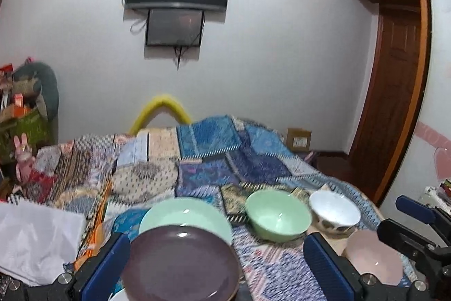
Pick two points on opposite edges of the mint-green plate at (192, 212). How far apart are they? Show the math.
Real size ≈ 17.5 cm
Edges: (147, 213), (229, 223)
Apparent size = √((229 − 147)² + (223 − 213)²) = 83 px
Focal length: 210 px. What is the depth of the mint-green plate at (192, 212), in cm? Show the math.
Distance = focal length × real size / apparent size = 210 × 17.5 / 83 = 44.3 cm
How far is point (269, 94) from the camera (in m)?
1.700
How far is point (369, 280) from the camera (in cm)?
6.0
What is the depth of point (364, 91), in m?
1.833
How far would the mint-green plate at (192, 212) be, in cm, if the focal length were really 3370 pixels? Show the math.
Distance = focal length × real size / apparent size = 3370 × 17.5 / 83 = 710.5 cm
